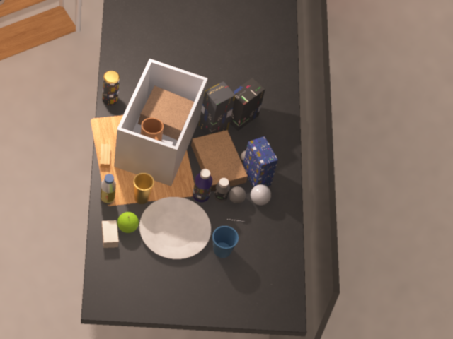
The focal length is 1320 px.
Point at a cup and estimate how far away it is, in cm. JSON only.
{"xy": [224, 241], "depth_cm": 421.9}
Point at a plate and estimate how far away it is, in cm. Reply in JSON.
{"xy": [175, 227], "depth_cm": 423.3}
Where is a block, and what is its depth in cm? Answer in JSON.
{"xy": [105, 156], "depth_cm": 432.3}
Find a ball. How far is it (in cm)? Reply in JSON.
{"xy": [237, 195], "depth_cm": 427.2}
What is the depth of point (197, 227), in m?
4.241
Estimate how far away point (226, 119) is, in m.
4.398
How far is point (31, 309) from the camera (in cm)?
504.9
